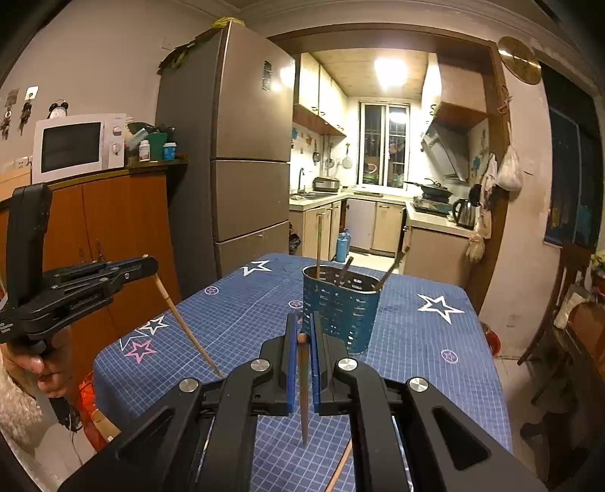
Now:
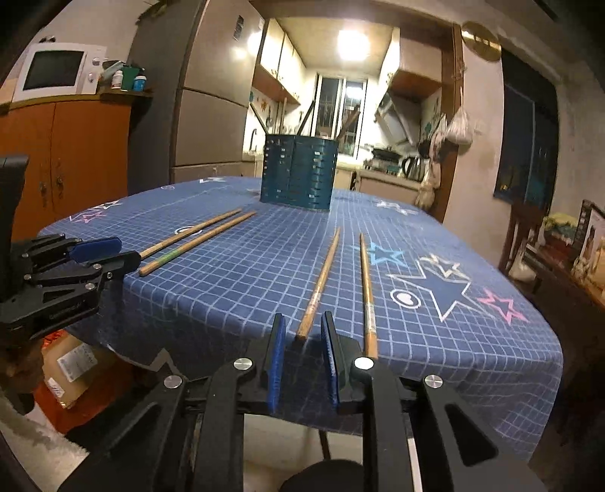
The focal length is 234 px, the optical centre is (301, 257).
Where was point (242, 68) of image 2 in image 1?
[277, 119]
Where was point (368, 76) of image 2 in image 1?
[410, 101]
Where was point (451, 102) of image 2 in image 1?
[499, 138]
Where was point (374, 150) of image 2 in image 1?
[424, 188]
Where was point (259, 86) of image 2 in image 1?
[302, 122]
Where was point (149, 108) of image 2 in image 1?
[185, 173]
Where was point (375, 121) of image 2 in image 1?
[422, 150]
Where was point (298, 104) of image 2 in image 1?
[343, 136]
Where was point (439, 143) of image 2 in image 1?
[489, 189]
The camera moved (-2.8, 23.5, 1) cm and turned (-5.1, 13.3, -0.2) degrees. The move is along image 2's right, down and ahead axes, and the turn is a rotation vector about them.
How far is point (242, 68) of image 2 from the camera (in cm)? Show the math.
Match in image 1: (277, 119)
Lens distortion: too large to triangulate
Depth ≈ 94.9 cm
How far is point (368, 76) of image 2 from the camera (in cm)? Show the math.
Match in image 1: (410, 101)
Lens distortion: too large to triangulate
Depth ≈ 266.0 cm
